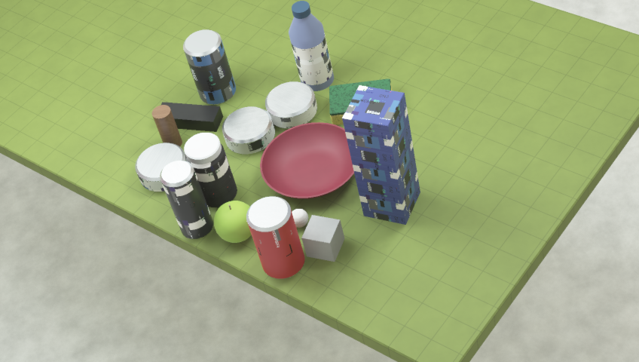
<question>Say the depth of the can at (291, 104).</question>
<answer>197 centimeters, roughly.</answer>
<question>Does the bowl at (307, 161) or point (96, 299) sit farther from the camera?</question>
<answer>That would be point (96, 299).</answer>
<question>Given 400 centimeters, is the cylinder at (166, 125) nearer the camera than that?</question>
<answer>yes</answer>
<question>Not the pixel distance, the real one: how far is point (287, 176) from the cylinder at (166, 125)?</question>
<answer>That's roughly 22 centimeters.</answer>
<question>Give me the depth of point (343, 176).</question>
<answer>I'd estimate 187 centimeters.</answer>
